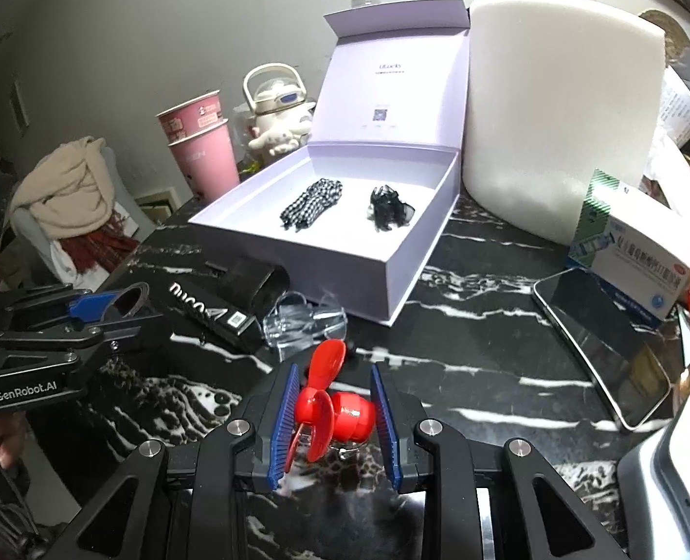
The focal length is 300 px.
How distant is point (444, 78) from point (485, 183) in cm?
15.7

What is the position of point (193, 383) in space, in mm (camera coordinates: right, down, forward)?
(-116, 79, 199)

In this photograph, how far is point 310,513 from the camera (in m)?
0.12

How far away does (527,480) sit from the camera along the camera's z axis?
1.90 inches

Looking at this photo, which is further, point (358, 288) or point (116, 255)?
point (116, 255)

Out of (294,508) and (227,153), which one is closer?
(294,508)

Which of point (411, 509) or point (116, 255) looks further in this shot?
point (116, 255)

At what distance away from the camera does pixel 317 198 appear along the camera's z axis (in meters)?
0.33

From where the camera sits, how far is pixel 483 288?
227mm

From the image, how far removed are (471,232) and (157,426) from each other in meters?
0.33

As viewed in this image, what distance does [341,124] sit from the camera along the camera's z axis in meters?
0.38

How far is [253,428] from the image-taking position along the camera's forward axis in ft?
0.23

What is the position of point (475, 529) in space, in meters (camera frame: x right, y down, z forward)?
(0.026, 0.048, 0.039)

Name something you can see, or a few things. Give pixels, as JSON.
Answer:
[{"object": "small red fan", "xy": [335, 405]}]

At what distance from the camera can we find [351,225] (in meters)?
0.32

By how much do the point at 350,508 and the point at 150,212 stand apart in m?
1.23

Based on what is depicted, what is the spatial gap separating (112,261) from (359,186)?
856 mm

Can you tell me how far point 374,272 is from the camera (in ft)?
0.62
